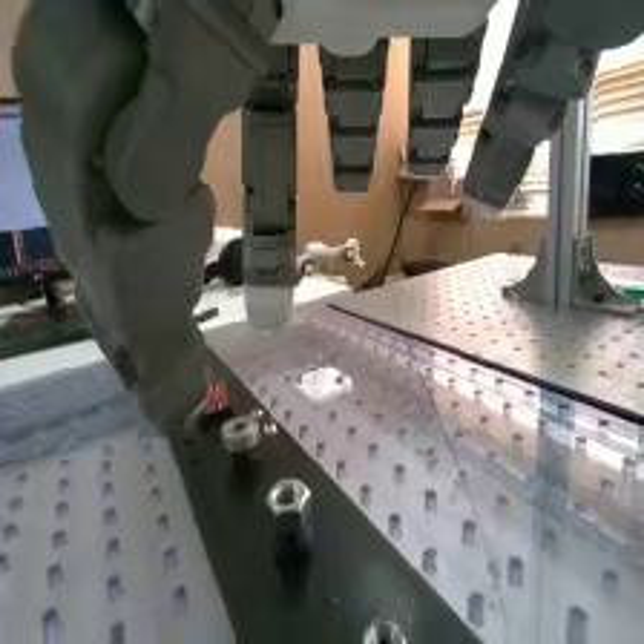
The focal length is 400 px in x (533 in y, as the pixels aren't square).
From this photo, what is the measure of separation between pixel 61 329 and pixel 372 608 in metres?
0.890

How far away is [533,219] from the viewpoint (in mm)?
2563

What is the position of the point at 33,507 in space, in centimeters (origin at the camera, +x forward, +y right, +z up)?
(23.2, -17.4, -8.4)

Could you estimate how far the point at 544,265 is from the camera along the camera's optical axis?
1.521 ft

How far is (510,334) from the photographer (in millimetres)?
394

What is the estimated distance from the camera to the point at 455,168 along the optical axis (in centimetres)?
321.3

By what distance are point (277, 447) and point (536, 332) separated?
28.4 centimetres

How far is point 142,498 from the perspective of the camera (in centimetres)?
22.9

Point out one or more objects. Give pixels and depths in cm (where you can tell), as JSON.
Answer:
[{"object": "smaller nut", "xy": [383, 633]}, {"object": "larger nut", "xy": [291, 498], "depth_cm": 18.0}, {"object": "bearing", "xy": [240, 432], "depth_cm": 22.9}]

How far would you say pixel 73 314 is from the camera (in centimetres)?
92.0

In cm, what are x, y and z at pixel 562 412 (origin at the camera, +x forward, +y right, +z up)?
(26.0, 15.7, -4.6)

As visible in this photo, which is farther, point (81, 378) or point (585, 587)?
point (81, 378)

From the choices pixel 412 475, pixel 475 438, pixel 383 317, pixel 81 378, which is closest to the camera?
pixel 412 475

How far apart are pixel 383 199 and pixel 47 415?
10.654 feet

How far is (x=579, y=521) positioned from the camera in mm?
180

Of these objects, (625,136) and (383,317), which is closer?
(383,317)

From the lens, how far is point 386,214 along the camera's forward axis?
341.9 cm

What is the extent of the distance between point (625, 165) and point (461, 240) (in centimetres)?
114.3
